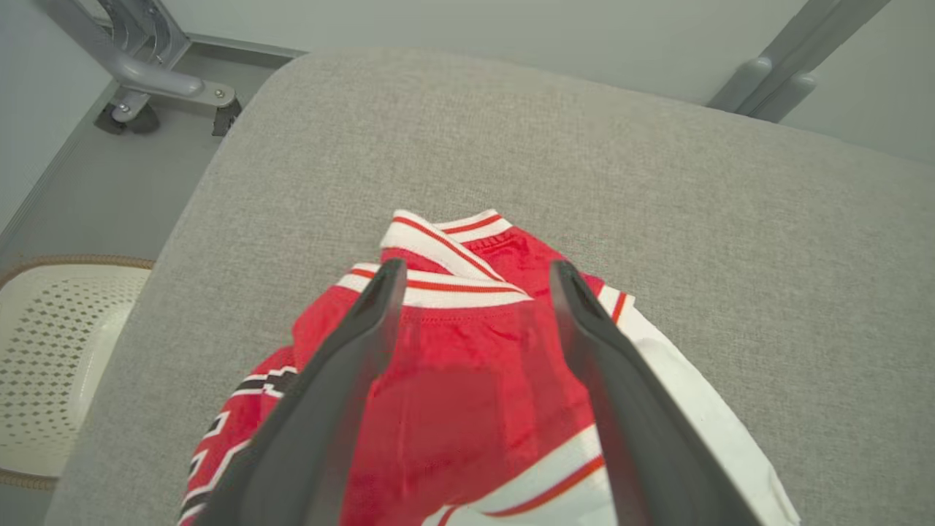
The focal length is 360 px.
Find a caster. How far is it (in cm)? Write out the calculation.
Pixel: (225, 110)
Edge pixels: (212, 134), (236, 99)
Span in pixels = √((236 − 212)² + (134 − 99)²) = 42 px
Actual span ≈ 8.0 cm
Distance from the camera = focal length × actual span / span in pixels = 360 × 8.0 / 42 = 68.6 cm
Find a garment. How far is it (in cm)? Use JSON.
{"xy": [478, 450], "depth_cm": 12.1}
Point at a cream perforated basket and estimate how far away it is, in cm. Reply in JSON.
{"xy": [69, 294], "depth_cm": 42.3}
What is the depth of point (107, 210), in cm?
58.2
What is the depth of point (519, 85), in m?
0.27
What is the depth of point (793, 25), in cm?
42.1
